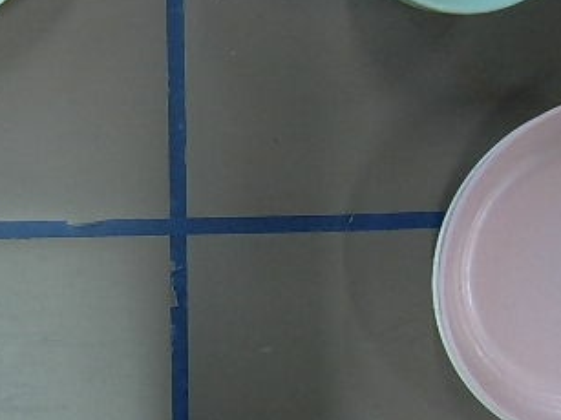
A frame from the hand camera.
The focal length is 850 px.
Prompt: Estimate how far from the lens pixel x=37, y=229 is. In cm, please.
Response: Depth: 47.6 cm.

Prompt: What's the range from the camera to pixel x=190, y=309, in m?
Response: The depth is 0.494 m.

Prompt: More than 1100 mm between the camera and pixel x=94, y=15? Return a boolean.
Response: false

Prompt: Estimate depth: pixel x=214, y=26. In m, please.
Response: Roughly 0.492 m.

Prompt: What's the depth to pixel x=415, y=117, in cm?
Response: It's roughly 51.5 cm from the lens.

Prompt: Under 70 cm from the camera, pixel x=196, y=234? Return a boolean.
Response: true

